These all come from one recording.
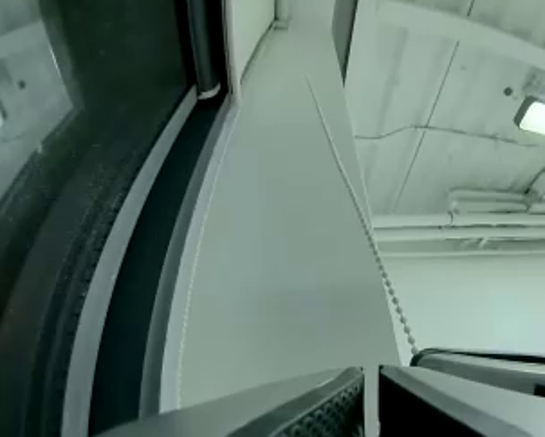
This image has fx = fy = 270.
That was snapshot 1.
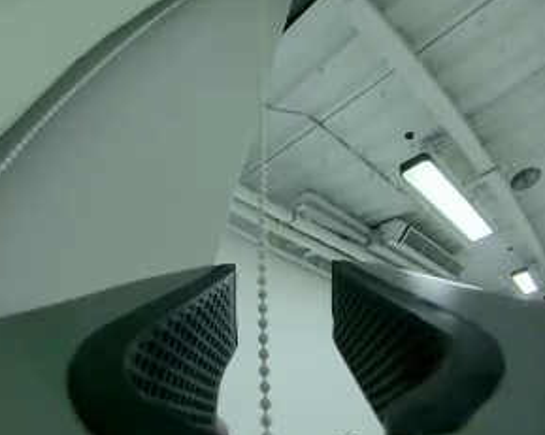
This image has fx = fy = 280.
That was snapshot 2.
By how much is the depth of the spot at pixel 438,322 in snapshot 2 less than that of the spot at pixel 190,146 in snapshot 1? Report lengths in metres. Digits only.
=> 0.386
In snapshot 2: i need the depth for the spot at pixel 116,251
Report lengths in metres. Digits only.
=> 0.255
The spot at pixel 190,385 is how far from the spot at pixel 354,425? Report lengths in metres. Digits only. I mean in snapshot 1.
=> 0.231
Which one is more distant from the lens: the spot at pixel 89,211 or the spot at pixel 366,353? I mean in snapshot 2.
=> spot at pixel 89,211
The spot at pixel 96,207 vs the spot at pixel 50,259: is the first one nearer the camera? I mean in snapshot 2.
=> nope
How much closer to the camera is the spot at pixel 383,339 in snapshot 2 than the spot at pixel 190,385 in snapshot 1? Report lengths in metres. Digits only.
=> 0.187
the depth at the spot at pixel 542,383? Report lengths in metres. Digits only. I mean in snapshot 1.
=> 0.062
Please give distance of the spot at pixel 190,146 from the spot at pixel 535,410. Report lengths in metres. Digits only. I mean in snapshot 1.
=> 0.476
